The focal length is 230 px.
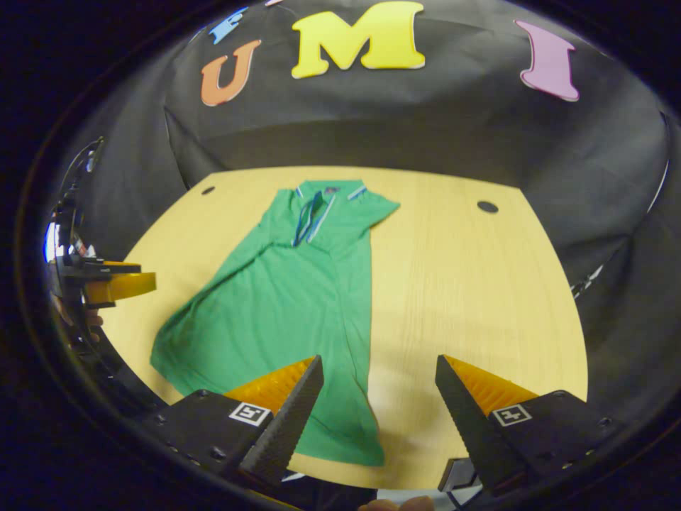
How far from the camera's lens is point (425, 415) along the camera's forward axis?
179mm

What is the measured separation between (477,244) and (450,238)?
51 mm

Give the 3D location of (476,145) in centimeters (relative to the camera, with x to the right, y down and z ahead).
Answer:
(32.3, -32.0, 43.5)

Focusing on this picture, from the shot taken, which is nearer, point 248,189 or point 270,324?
point 270,324

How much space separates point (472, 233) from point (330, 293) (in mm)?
291

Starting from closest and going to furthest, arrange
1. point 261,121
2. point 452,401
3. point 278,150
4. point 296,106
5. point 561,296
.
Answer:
point 452,401
point 561,296
point 296,106
point 261,121
point 278,150

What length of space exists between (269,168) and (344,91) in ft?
1.297

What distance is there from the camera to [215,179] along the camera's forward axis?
0.746 metres

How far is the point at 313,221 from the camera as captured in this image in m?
0.441

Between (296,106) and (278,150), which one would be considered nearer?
(296,106)

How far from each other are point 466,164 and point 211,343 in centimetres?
70.9

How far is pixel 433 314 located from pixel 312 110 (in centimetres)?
60.2

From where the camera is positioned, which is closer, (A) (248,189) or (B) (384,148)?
(B) (384,148)

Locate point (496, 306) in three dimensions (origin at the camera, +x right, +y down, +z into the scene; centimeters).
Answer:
(22.0, 8.3, 26.3)

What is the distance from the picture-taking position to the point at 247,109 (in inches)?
20.53

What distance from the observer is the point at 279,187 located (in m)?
0.591

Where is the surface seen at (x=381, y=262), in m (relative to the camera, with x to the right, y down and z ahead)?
(0.064, 0.013, 0.354)

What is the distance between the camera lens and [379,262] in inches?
14.03

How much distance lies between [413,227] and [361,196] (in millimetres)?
159

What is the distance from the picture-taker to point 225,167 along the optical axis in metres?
0.758

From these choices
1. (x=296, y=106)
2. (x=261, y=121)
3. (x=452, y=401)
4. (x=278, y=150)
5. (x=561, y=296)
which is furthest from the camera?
(x=278, y=150)

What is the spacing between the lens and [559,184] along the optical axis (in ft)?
1.211

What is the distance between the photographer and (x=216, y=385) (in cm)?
22.6
